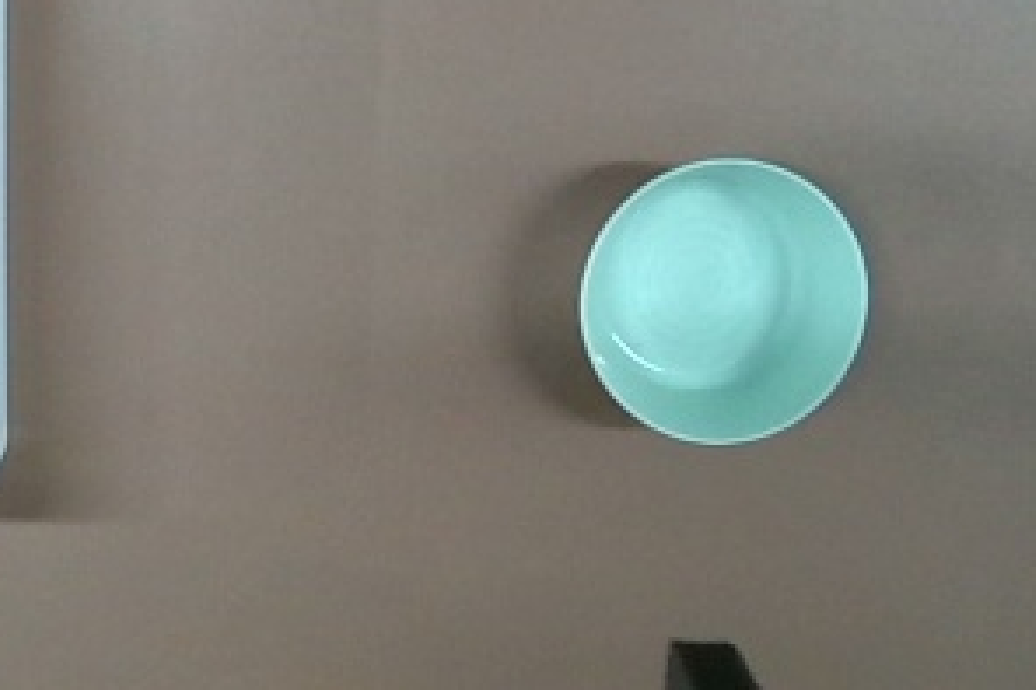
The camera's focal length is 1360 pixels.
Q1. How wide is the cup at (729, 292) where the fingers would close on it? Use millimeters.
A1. About 118 mm across.

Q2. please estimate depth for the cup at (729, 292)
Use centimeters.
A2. The depth is 60.6 cm.

